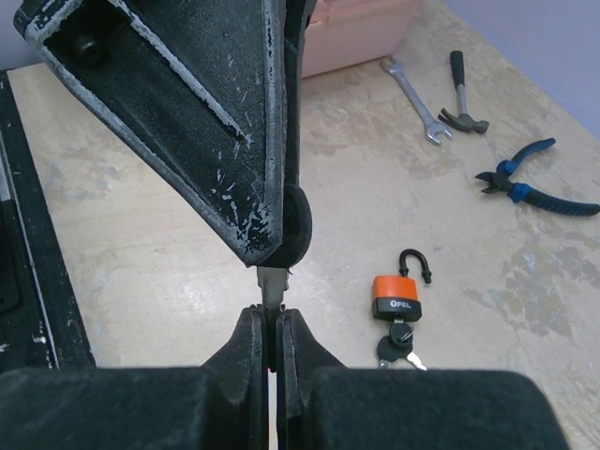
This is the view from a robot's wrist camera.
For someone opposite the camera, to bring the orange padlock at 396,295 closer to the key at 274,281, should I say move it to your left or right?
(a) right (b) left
a
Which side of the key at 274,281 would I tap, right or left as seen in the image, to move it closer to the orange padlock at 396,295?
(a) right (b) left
b
